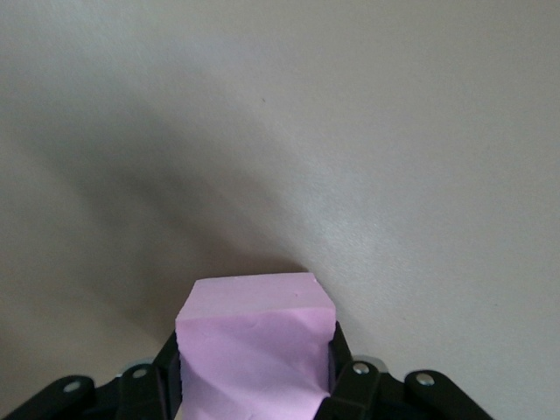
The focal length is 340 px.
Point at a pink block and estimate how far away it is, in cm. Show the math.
Pixel: (255, 332)
Edges: (178, 346), (327, 346)
Span in pixels = 327 - 178 = 149 px
Actual span: about 5.9 cm
Depth = focal length * actual span / span in pixels = 340 * 5.9 / 149 = 13.5 cm
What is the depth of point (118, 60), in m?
0.176
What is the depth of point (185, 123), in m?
0.180
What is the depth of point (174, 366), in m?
0.125
